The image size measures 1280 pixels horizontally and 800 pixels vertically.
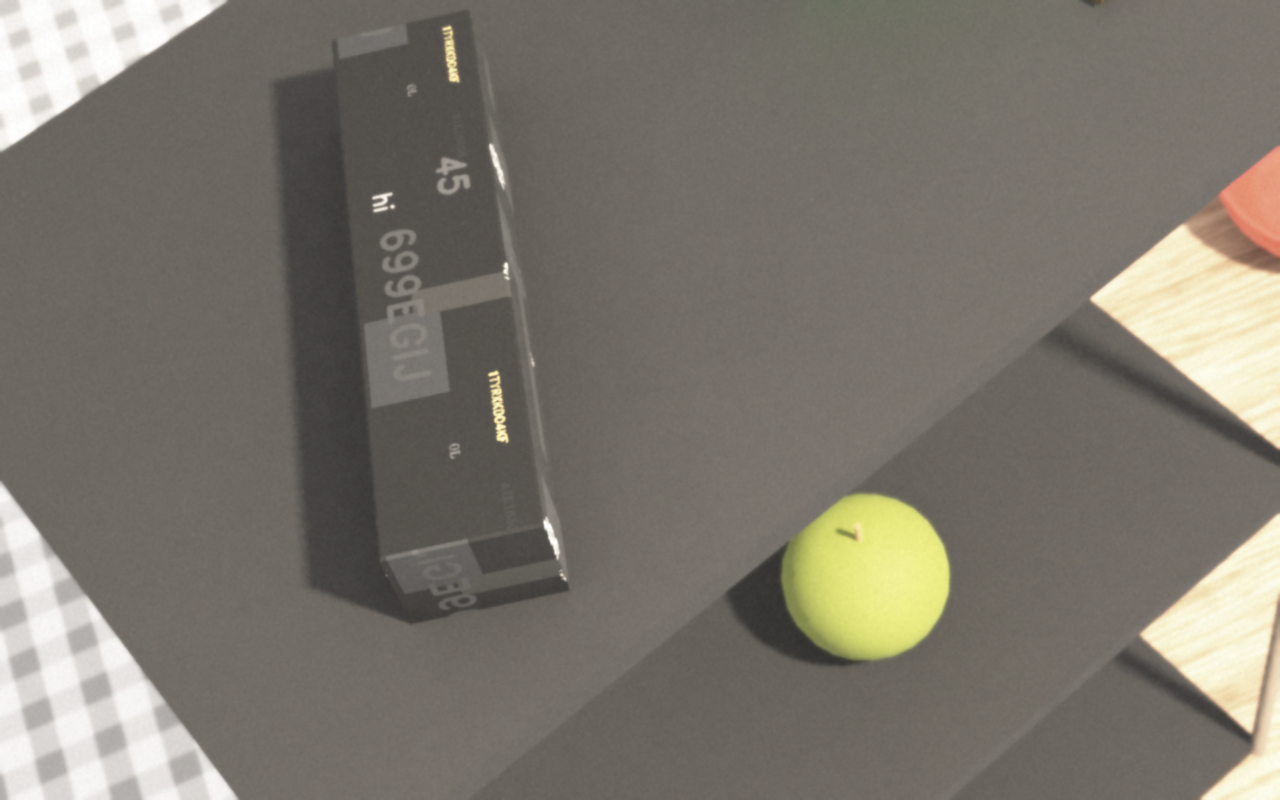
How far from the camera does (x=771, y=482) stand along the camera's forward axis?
1.877 feet

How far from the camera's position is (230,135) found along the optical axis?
674 millimetres

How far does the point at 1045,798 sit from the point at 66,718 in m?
1.127

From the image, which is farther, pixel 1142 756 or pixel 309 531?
pixel 1142 756

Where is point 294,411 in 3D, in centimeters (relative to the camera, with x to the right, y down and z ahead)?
(-10.0, 0.3, 61.1)

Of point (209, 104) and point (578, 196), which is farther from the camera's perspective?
point (209, 104)

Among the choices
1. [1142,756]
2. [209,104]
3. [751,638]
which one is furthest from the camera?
[1142,756]

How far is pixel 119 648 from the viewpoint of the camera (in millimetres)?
1942

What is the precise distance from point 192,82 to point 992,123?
0.852 ft

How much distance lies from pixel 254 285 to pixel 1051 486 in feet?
1.180

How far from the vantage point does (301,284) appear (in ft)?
2.087

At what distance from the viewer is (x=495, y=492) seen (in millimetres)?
541

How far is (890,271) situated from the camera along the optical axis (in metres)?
0.604

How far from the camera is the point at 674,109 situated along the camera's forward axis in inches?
25.60

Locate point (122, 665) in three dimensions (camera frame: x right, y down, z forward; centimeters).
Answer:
(-47.4, 24.3, 193.2)

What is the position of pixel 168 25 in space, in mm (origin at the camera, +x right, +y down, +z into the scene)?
(-531, -422, 2379)

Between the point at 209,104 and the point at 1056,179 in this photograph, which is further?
the point at 209,104

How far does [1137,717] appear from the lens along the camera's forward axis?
3.490 feet

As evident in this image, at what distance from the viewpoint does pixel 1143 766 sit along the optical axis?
1049mm

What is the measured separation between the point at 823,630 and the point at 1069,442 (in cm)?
14.5

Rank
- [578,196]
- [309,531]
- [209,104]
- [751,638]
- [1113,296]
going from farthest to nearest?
[1113,296], [751,638], [209,104], [578,196], [309,531]

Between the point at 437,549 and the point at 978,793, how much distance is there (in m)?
0.587

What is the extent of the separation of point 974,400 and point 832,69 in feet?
0.865
